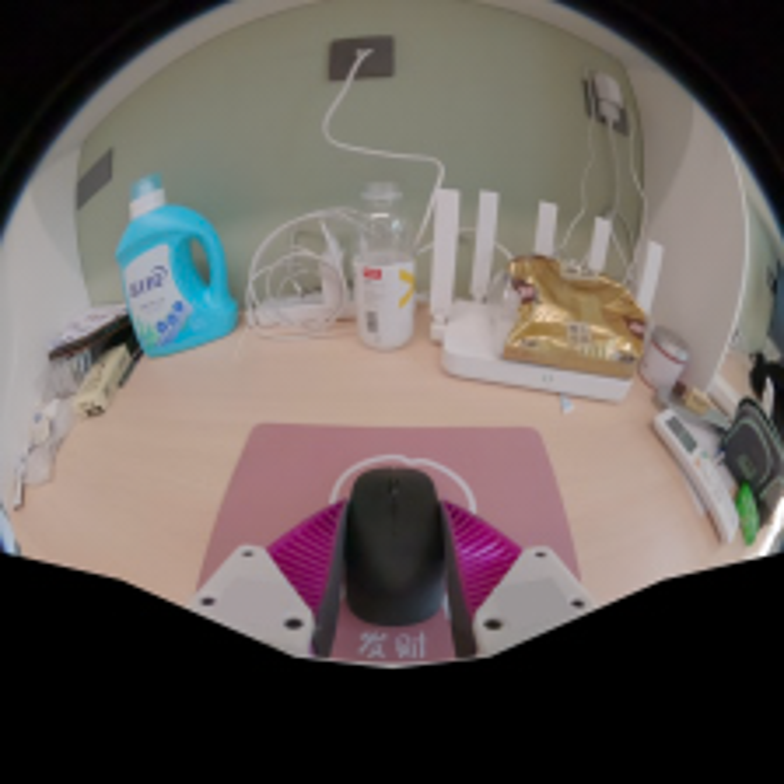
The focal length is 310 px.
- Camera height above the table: 19.5 centimetres.
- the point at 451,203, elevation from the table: 16.8 centimetres.
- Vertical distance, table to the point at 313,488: 0.0 centimetres.
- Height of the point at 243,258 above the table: 9.0 centimetres.
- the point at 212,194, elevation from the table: 21.1 centimetres.
